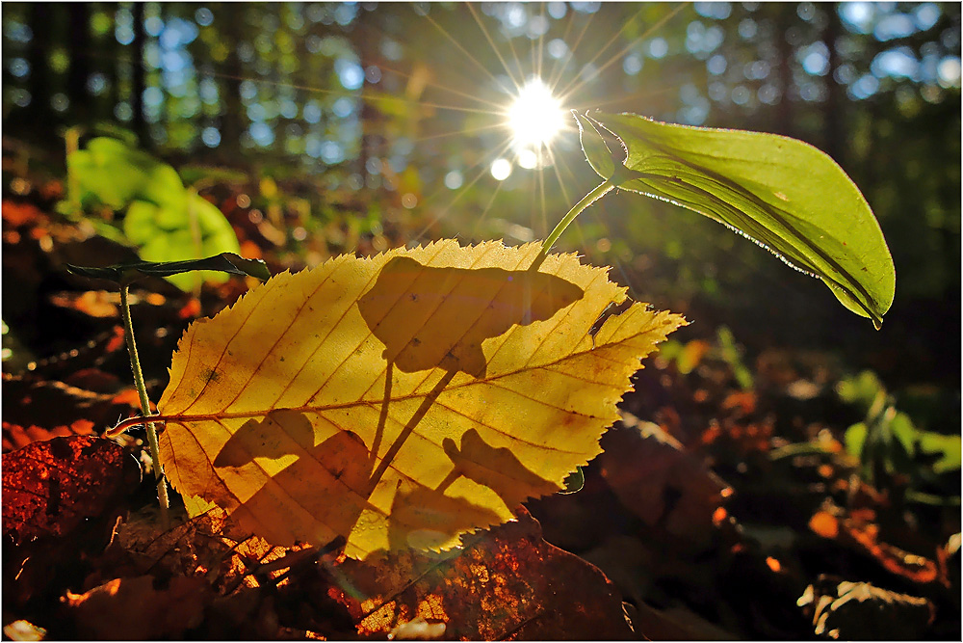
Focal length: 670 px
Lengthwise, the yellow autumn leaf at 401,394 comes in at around 3 in.
